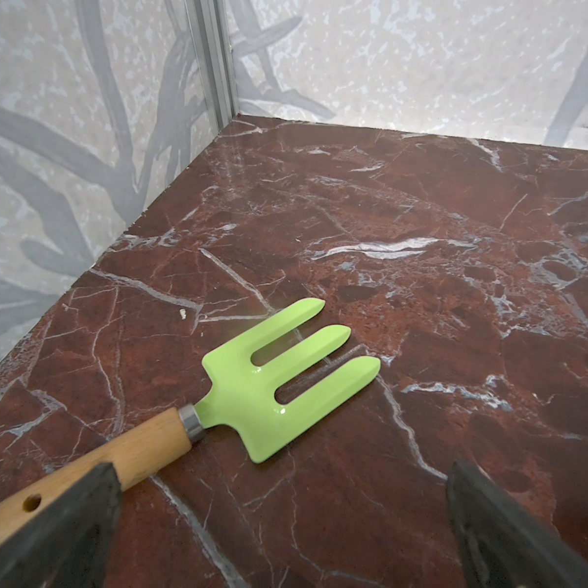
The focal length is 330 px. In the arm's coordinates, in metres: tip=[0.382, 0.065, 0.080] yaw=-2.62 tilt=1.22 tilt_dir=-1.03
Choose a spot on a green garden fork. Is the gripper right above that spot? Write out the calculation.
Green garden fork: pixel (239, 405)
Going straight down, the gripper lands at: (290, 529)
Offset right in the image ≈ -0.027 m
Offset up in the image ≈ 0.052 m
Image right, in the arm's axes = (cos(yaw), sin(yaw)) = (cos(-2.62), sin(-2.62)) = (-0.867, -0.498)
Image up, in the arm's axes = (-sin(yaw), cos(yaw)) = (0.498, -0.867)
Move = offset right × image right + offset up × image up = -0.027 × (-0.867, -0.498) + 0.052 × (0.498, -0.867) = (0.049, -0.032) m
Target = tip + move = (0.382, 0.065) + (0.049, -0.032) = (0.431, 0.033) m
Length of the move = √(0.049² + (-0.032)²) = 0.059 m
Lined up (within 0.02 m)? 0.059 ≥ 0.02, so no
